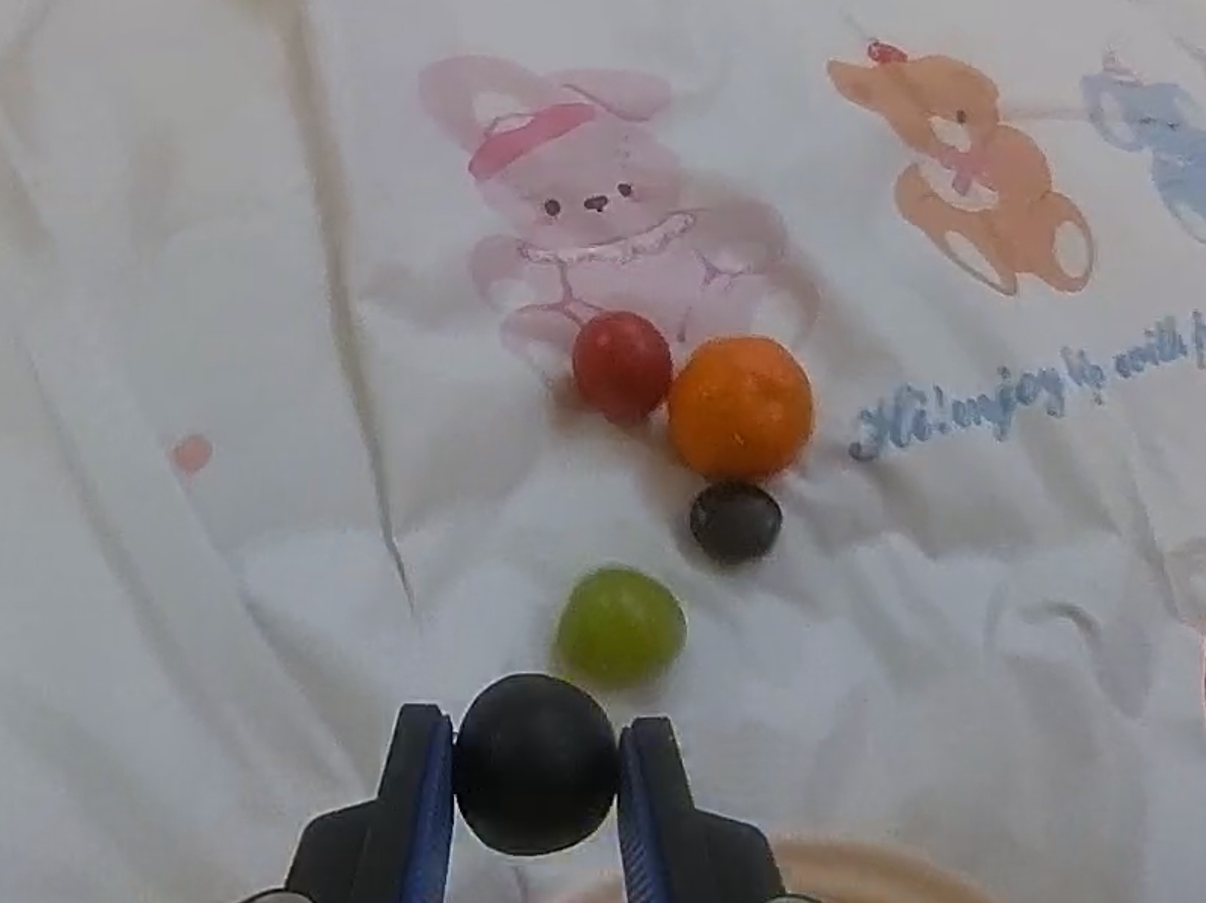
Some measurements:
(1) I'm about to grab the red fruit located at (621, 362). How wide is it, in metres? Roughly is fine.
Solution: About 0.03 metres
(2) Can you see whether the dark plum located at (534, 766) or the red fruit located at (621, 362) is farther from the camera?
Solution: The red fruit
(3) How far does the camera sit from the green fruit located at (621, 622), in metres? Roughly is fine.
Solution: About 0.23 metres
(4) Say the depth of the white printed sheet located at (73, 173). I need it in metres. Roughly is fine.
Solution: About 0.27 metres
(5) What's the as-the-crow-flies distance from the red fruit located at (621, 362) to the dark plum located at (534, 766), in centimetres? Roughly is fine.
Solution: About 17 centimetres
